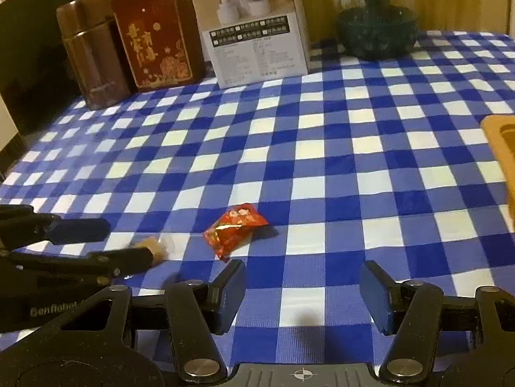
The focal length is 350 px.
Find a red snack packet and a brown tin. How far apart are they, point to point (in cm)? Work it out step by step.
Red snack packet: pixel (234, 228), depth ≈ 24.4 cm
Brown tin: pixel (93, 59), depth ≈ 45.7 cm
Difference across the image ≈ 36.8 cm
Depth difference = 45.7 - 24.4 = 21.3 cm
Total distance = √(difference across the image² + depth difference²) = √(36.8² + 21.3²) = 42.5 cm
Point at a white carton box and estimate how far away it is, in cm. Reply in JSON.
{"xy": [257, 26], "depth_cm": 42.2}
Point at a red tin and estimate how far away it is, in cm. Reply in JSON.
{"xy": [156, 40], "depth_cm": 46.1}
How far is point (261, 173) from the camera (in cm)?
31.3
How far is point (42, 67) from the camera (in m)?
0.64
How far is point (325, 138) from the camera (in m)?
0.34
